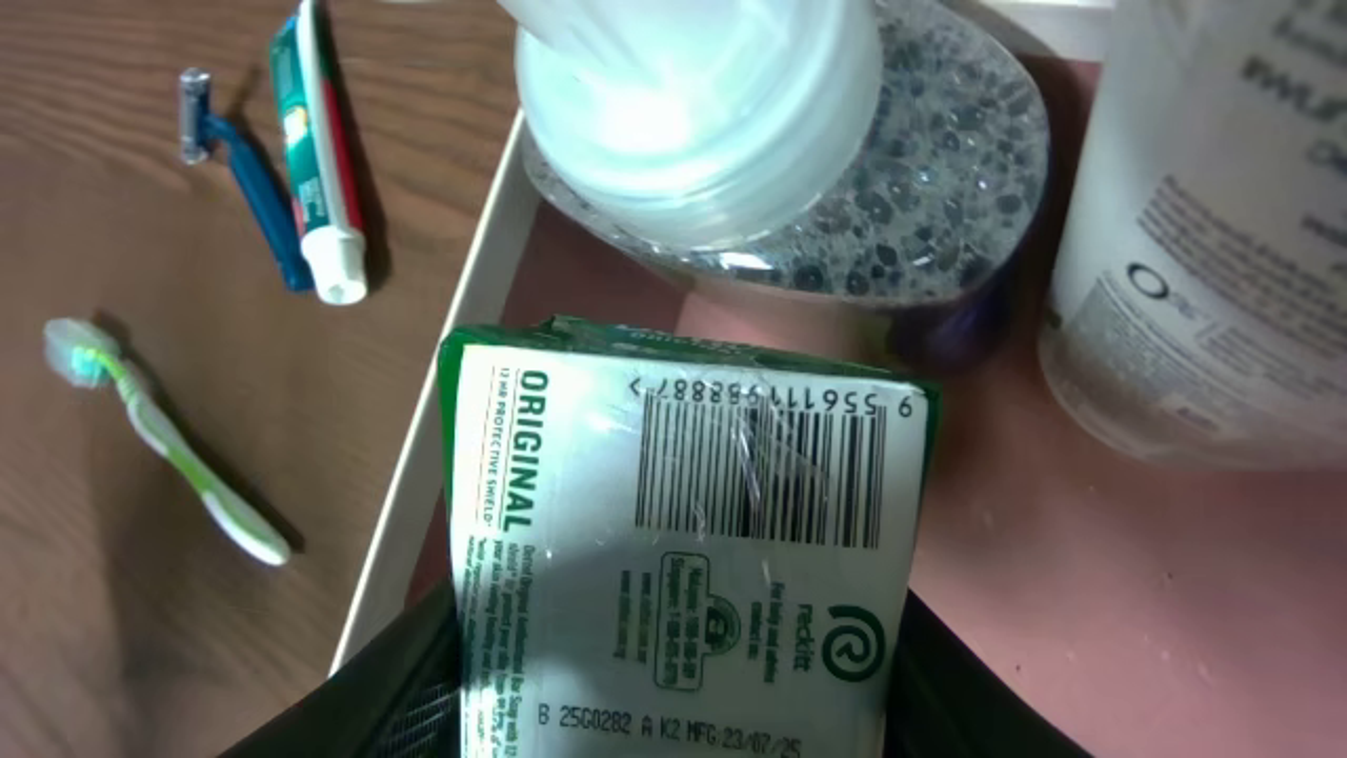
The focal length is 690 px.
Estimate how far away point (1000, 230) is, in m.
0.09
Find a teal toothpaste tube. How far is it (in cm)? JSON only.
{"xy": [325, 203], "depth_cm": 25.2}
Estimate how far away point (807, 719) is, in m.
0.07
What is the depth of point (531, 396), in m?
0.07
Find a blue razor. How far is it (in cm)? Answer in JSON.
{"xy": [203, 129], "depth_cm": 29.9}
